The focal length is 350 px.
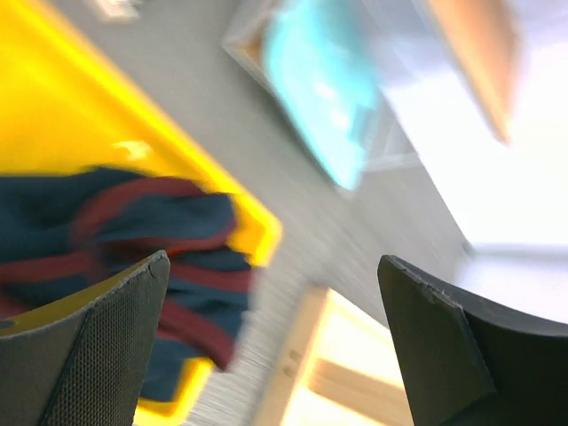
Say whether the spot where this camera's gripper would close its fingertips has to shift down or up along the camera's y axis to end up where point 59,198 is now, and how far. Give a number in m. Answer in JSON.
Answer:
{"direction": "up", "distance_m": 0.031}

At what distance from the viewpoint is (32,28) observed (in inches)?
10.86

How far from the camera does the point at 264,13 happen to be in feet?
1.302

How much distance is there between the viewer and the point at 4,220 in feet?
0.824

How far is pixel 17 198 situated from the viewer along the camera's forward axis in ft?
0.871

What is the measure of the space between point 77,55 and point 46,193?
0.120 metres

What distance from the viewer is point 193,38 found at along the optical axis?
1.414 ft

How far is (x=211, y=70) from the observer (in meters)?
0.448

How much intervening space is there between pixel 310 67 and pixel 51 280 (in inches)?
15.64

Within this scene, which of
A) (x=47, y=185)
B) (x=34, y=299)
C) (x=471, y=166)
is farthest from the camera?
(x=471, y=166)

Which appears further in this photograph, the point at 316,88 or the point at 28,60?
the point at 316,88

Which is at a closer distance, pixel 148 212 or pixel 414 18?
pixel 148 212

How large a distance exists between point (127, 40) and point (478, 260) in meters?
1.045

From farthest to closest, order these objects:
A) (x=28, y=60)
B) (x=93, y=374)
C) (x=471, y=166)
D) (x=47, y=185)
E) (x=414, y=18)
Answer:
(x=471, y=166)
(x=414, y=18)
(x=28, y=60)
(x=47, y=185)
(x=93, y=374)

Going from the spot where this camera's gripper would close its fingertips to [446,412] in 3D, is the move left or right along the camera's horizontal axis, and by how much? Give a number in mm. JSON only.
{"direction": "right", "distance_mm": 46}

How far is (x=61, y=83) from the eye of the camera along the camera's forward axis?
323 mm

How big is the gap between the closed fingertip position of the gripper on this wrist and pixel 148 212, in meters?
0.152

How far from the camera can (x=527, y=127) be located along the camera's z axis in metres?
0.657

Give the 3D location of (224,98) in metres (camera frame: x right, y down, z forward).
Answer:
(-0.080, -0.153, 0.460)

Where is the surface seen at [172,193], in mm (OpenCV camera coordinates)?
(-90, -17, 280)

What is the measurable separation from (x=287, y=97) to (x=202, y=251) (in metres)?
0.245

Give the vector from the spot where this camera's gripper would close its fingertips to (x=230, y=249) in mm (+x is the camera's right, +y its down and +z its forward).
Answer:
(-43, 11, 146)

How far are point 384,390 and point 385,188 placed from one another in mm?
425

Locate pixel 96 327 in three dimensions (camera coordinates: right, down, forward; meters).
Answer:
(-0.048, 0.029, 0.087)

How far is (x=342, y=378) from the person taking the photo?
44.4 centimetres

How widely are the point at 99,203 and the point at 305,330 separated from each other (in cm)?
34.5

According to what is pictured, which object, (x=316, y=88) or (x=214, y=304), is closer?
(x=214, y=304)
